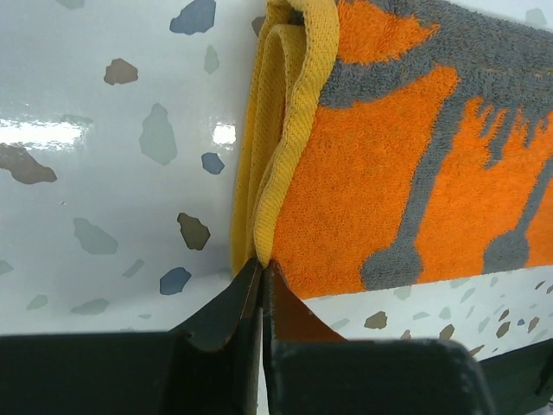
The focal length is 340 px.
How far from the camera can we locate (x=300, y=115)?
0.110 meters

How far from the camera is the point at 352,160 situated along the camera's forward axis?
14.1 centimetres

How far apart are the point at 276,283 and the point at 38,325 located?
10.3cm

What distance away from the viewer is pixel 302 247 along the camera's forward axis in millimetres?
150

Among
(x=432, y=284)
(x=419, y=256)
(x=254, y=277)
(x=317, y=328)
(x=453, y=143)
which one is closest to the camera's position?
(x=317, y=328)

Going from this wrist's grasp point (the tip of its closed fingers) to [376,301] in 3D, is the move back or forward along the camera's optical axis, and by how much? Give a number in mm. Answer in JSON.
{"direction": "forward", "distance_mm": 56}

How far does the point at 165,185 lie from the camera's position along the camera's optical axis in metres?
0.127

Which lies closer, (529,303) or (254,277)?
(254,277)

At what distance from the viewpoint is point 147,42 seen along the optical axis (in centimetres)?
10.4

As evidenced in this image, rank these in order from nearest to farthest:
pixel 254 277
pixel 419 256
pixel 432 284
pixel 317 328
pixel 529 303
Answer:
pixel 317 328, pixel 254 277, pixel 419 256, pixel 432 284, pixel 529 303

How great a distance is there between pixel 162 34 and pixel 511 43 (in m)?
0.142

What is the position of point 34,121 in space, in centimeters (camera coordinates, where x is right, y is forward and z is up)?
(-7.7, 10.3, 2.8)

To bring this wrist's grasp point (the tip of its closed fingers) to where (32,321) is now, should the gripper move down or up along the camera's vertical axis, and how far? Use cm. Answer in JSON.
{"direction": "down", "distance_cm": 2.0}

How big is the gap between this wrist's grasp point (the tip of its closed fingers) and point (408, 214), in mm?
74

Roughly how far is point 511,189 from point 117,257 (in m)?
0.199

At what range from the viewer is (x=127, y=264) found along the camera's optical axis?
13.7 centimetres

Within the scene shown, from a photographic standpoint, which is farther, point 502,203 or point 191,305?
point 502,203

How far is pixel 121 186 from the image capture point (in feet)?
0.399

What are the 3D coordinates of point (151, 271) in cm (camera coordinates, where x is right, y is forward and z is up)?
(-5.5, 14.2, -2.6)

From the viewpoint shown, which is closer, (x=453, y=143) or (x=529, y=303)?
(x=453, y=143)

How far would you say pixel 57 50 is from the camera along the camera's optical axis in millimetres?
97

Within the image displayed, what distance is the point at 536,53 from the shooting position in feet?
0.487

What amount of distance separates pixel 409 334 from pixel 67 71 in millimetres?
241

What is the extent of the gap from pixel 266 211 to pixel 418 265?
10.3cm

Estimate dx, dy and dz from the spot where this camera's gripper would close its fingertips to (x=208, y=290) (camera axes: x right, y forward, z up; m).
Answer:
(-0.026, 0.009, -0.013)

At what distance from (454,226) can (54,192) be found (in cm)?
18.3

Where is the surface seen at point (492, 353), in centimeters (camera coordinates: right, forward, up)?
(18.8, 29.7, -12.7)
